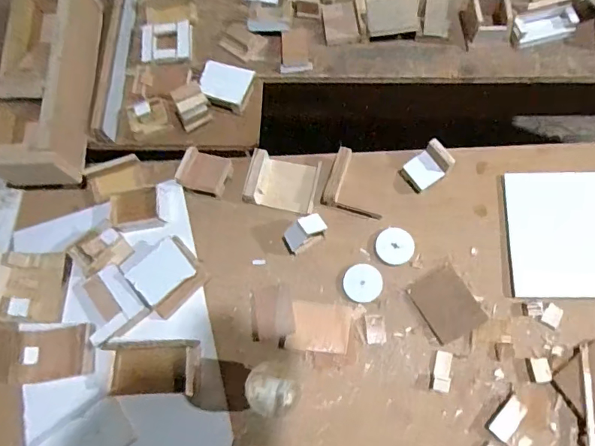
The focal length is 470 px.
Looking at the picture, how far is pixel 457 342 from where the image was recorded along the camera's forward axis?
2.067ft

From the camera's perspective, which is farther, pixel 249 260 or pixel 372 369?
pixel 249 260

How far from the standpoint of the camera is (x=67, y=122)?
688mm

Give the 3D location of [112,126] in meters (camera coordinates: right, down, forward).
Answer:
(-0.286, -0.150, 0.756)

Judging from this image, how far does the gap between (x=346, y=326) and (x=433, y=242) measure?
0.589 feet

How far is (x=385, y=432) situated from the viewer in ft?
1.996

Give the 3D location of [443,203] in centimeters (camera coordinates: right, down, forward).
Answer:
(22.4, -3.0, 70.3)

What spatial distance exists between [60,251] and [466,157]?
632 mm

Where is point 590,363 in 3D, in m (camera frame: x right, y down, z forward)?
(0.383, 0.185, 0.587)

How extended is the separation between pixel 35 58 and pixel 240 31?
1.037 feet

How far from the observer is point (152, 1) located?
842 millimetres

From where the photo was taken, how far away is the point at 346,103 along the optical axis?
79.4 centimetres

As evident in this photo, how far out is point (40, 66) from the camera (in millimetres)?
734

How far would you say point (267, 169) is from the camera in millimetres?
734

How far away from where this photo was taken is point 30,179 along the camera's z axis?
0.774 m

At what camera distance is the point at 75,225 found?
0.762 metres

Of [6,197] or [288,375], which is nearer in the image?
[288,375]

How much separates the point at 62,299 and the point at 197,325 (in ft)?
0.677

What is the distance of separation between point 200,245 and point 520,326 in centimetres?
47.2

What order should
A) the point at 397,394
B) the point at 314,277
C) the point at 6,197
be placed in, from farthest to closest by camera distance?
the point at 6,197 → the point at 314,277 → the point at 397,394

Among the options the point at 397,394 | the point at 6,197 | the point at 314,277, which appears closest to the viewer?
the point at 397,394

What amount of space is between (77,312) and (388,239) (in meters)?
0.465
